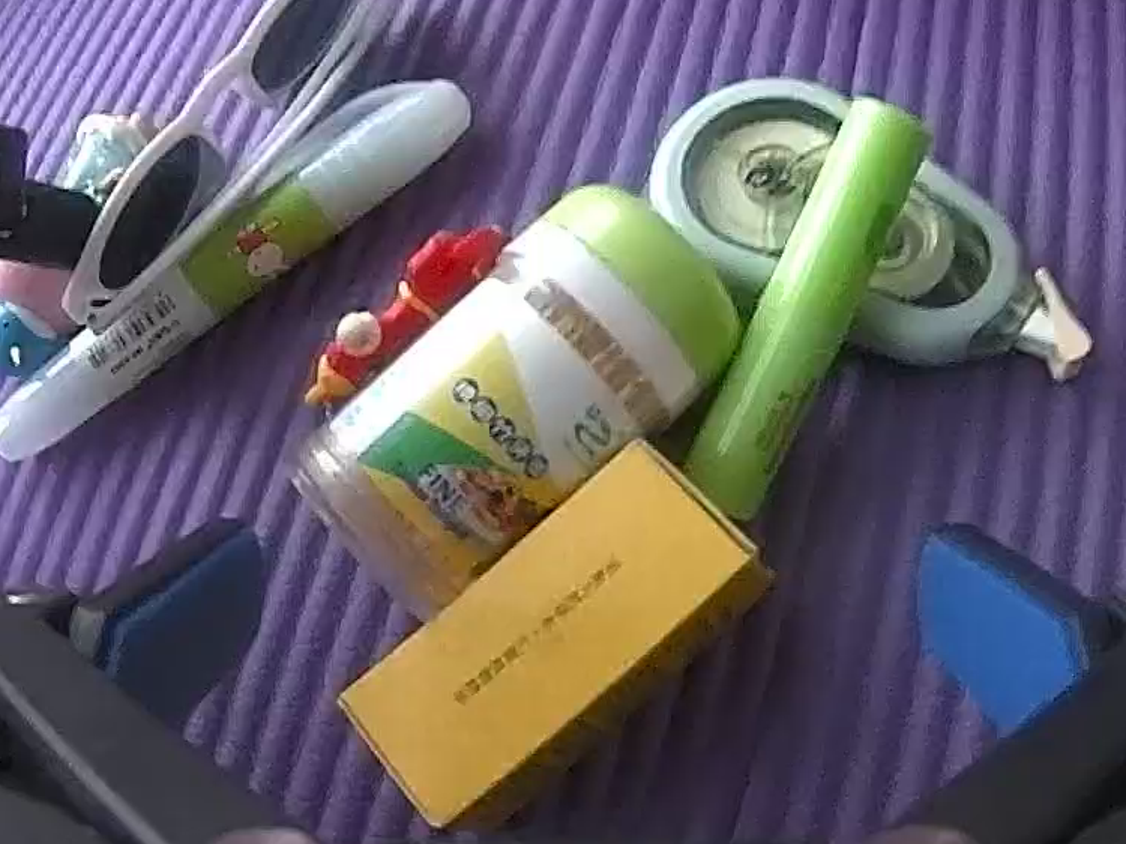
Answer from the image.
Judging by the image, which way, down or up, should the jar at pixel [533, 376] go to reach the carton at pixel [548, 645]?
Options: up | down
down
Horizontally in the photo, is the path from the jar at pixel [533, 376] to the marker at pixel [230, 287] to the right or to the left?
Options: right | left
left
is the jar at pixel [533, 376] more than 2 cm across
Options: No | Yes
Yes
Which way across the photo must the carton at pixel [548, 645] be dragged so that it reaches the marker at pixel [230, 287]? Answer right or left.
Options: left | right
left
From the marker at pixel [230, 287], is the carton at pixel [548, 645] down or up in the frame?
Options: down | up
down
